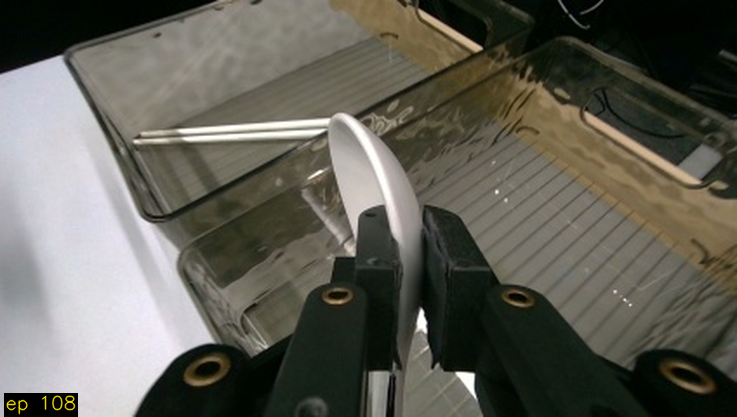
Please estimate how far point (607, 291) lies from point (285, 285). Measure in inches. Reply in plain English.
Roughly 7.4 in.
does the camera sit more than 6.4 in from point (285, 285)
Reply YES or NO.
YES
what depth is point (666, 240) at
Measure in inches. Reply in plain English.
Point (666, 240) sits about 9.3 in away.
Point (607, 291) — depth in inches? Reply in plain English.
That's 8.6 in.
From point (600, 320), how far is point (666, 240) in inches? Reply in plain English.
roughly 3.0 in
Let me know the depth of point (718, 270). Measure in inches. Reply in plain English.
Looks like 8.7 in.
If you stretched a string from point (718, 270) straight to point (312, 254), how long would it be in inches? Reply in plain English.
9.5 in or so.
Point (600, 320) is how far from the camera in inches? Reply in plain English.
Roughly 8.2 in.
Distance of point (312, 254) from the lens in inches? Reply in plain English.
Its depth is about 9.1 in.
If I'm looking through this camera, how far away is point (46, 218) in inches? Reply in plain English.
Point (46, 218) sits about 9.9 in away.
